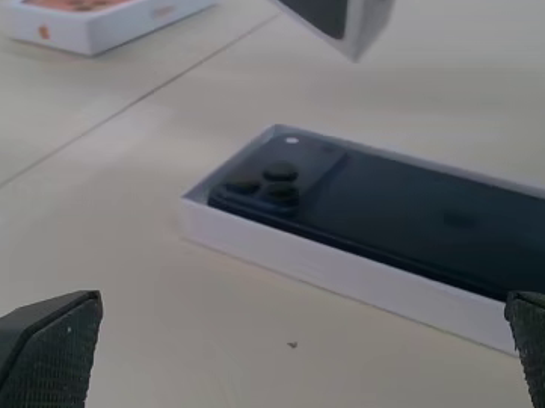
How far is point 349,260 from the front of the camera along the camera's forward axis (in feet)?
0.736

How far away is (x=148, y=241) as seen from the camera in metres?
0.258

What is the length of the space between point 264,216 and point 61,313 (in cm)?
15.9

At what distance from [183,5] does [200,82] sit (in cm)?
15.5

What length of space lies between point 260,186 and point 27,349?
0.190 m

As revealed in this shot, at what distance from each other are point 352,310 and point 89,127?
20.4 centimetres

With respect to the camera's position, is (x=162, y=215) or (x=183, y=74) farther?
(x=183, y=74)

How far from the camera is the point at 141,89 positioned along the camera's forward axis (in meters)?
0.399

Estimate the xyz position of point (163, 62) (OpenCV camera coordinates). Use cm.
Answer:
(-7.9, -10.2, 44.3)

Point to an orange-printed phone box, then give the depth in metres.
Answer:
(112, 8), 0.464 metres

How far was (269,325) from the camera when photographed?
0.217 metres

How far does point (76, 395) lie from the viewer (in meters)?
0.086

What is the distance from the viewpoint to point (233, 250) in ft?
0.825

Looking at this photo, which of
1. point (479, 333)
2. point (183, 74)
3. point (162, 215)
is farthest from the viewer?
point (183, 74)

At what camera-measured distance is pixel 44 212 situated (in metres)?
0.276

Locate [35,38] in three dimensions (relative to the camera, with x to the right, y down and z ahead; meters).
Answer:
(-0.182, -0.127, 0.463)

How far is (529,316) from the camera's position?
0.095 meters
